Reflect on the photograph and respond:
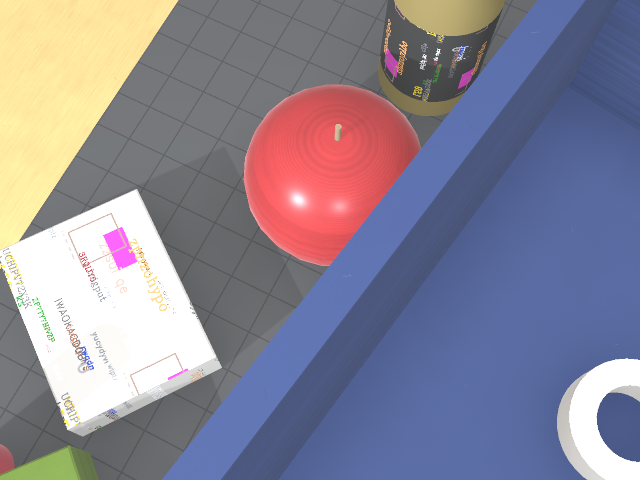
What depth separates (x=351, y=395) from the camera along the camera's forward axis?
14.77 inches

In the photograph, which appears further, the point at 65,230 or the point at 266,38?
the point at 266,38

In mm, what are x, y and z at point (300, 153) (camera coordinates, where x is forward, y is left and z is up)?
(338, 8, 35)

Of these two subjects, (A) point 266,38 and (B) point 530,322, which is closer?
(B) point 530,322

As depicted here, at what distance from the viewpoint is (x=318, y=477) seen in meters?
0.36

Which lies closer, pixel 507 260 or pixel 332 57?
pixel 507 260

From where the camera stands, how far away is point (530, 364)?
381mm

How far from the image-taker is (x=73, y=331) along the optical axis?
36.0cm

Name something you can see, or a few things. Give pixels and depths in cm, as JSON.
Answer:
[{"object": "box", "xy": [107, 313], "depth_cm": 36.2}]

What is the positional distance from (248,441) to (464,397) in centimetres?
19.1

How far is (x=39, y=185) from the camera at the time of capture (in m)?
1.12

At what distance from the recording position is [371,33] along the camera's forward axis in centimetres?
44.2

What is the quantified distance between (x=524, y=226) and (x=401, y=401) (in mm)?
104

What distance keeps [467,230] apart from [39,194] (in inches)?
33.02

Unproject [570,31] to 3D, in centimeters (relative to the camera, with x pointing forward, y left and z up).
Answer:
(26.7, -8.0, 6.7)

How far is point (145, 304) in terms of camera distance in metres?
0.36

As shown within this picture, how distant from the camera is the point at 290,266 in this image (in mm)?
398

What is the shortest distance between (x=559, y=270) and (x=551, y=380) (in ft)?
0.17
